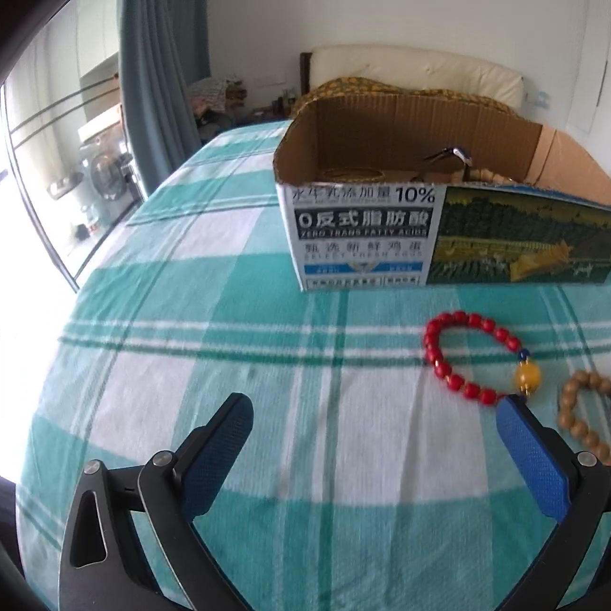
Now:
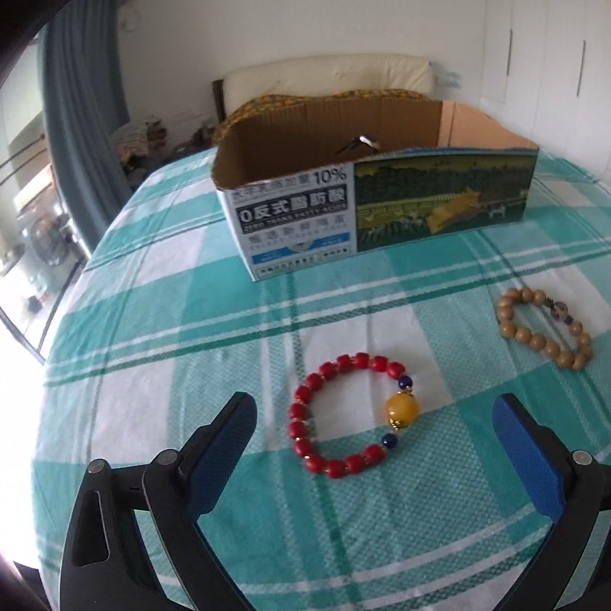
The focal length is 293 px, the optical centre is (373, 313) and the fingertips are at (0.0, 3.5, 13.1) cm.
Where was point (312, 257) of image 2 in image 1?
[374, 280]
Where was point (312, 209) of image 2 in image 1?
[386, 229]
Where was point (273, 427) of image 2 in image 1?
[287, 474]
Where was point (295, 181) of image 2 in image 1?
[373, 193]
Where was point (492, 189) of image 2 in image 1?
[586, 246]
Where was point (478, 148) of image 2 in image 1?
[585, 199]
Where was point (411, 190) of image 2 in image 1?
[503, 230]
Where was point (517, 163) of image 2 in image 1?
out of view
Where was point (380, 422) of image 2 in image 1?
[405, 498]
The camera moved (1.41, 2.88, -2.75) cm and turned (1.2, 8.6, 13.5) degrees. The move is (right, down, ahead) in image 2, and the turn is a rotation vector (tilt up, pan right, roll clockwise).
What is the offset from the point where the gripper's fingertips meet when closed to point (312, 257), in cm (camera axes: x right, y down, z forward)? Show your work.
Match in image 1: (374, 280)
Lens distortion: small
With the camera's turn undone = (374, 280) rotated by (-1.2, -8.6, -13.5) degrees = (323, 292)
Parallax in y = 292 − 257 = 35 px
Pixels from centre = 292 − 313 = -21 px
Depth = (focal length × move down − pixels from centre × move ahead) ÷ parallax = (293 × 2.88 − (-21) × (-2.75)) ÷ 35 = (843.84 − 57.75) ÷ 35 = 786.09 ÷ 35 = 22.5 cm
Right of the camera ≈ -4.8 cm
Down from the camera ≈ -4.4 cm
Offset = (right, down, depth) − fingertips = (-4.8, -4.4, 22.5) − (0.0, 3.5, 13.1) = (-4.8, -7.9, 9.4) cm
Between the fingers? no
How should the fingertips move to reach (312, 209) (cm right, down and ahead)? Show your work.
Match in image 1: (386, 229)
Lens distortion: too large to triangulate
Depth ≈ 18.8 cm
Right of the camera ≈ -4.1 cm
Down from the camera ≈ -7.1 cm
Offset = (right, down, depth) − fingertips = (-4.1, -7.1, 18.8) − (0.0, 3.5, 13.1) = (-4.1, -10.6, 5.7) cm
Between the fingers? no
